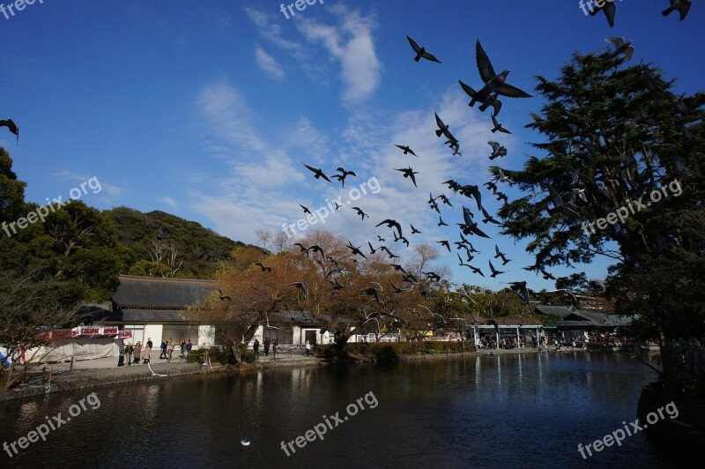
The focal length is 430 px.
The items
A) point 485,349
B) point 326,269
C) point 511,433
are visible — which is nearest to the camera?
point 511,433

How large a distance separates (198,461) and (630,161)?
44.8 feet

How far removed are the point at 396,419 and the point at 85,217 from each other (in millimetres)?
22820

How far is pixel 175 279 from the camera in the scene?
1644 inches

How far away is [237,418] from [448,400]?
8832 millimetres

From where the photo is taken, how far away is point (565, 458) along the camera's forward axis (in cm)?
1091

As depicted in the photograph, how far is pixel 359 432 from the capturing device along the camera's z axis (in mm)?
13219

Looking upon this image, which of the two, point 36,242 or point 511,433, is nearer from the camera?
point 511,433

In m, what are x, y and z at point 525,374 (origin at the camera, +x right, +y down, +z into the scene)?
(11.26, 9.09, 28.03)

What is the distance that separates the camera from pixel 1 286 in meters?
16.3

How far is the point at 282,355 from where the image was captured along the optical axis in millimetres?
34156

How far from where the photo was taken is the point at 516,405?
57.4 feet

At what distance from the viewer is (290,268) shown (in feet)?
103

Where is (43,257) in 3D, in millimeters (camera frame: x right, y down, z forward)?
(-16048, 1213, 22391)

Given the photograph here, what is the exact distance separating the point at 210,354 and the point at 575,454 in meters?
21.5

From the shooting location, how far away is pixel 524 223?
16.5m

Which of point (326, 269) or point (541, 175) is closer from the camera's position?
point (541, 175)

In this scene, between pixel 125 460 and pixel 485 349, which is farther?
pixel 485 349

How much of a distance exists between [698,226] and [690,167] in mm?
3706

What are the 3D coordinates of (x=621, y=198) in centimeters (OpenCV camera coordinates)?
(1074, -142, 1719)

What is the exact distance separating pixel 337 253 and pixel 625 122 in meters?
23.7

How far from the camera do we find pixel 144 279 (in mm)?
39344

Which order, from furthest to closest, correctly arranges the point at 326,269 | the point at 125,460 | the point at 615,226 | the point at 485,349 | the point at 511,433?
the point at 485,349
the point at 326,269
the point at 511,433
the point at 125,460
the point at 615,226
